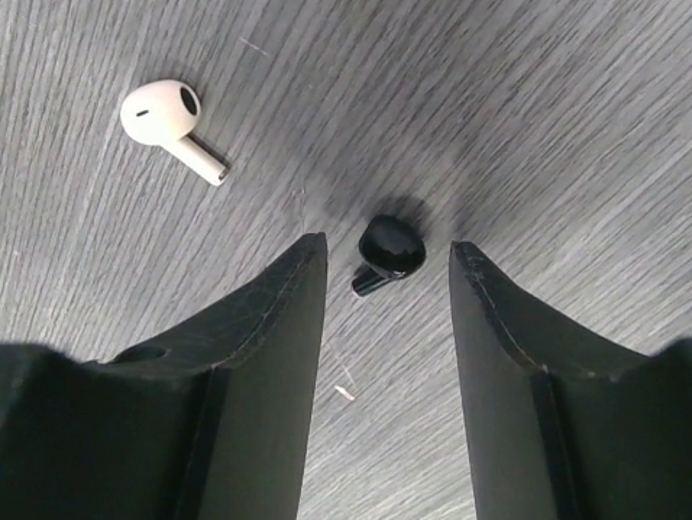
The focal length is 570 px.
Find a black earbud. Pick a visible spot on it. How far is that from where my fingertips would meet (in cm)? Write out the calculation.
Where the fingertips would meet: at (385, 254), depth ≈ 14.9 cm
Black earbud: at (391, 248), depth ≈ 14.6 cm
Ahead = object depth - fingertip depth = 14.6 - 14.9 = -0.3 cm
Right of the fingertips ≈ 0.2 cm
Down from the fingertips ≈ -0.2 cm
Distance = √(ahead² + right² + down²) = √((-0.3)² + 0.2² + (-0.2)²) = 0.4 cm
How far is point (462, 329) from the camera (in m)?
0.117
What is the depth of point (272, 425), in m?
0.088
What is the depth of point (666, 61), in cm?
11.8
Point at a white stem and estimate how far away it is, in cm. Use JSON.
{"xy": [183, 149], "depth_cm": 14.7}
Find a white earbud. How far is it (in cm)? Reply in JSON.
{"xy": [159, 113], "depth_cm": 13.4}
